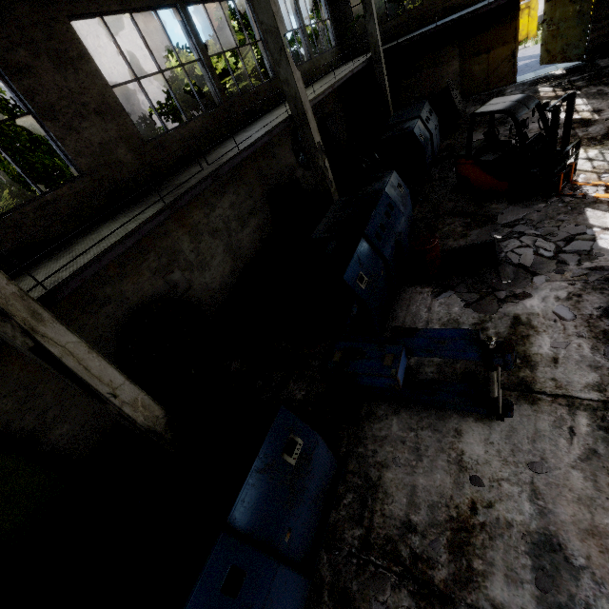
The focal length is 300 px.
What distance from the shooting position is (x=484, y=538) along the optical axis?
3787mm

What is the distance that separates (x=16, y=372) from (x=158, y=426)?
10.6 ft

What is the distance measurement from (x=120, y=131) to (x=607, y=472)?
1107 centimetres

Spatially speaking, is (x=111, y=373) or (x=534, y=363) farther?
(x=534, y=363)

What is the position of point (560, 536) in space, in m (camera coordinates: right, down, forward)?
(3.00, 2.71, 3.57)

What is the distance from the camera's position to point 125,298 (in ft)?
24.8

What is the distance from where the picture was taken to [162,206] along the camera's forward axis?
18.8ft

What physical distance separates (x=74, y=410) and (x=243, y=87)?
769 inches

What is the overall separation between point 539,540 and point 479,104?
19.9 m

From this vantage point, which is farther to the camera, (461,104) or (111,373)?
(461,104)

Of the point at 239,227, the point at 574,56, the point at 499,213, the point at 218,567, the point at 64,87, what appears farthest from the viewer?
the point at 574,56

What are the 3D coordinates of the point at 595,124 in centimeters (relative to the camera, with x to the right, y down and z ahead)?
(990, -614, 1038)

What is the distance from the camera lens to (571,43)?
15.6m

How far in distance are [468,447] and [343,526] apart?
218 centimetres

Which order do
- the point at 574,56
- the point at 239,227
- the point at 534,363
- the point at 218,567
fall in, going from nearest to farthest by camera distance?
the point at 218,567 < the point at 534,363 < the point at 239,227 < the point at 574,56

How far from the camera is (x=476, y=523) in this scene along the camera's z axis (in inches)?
154

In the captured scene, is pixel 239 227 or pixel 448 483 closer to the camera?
pixel 448 483

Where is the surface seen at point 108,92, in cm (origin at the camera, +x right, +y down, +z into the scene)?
(-466, -502, 722)

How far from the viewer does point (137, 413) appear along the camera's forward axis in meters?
4.80

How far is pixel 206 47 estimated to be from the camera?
18875mm

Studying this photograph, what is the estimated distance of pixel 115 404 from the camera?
4520 mm

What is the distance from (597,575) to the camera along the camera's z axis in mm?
3260

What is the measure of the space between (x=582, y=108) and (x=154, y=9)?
15.0 meters
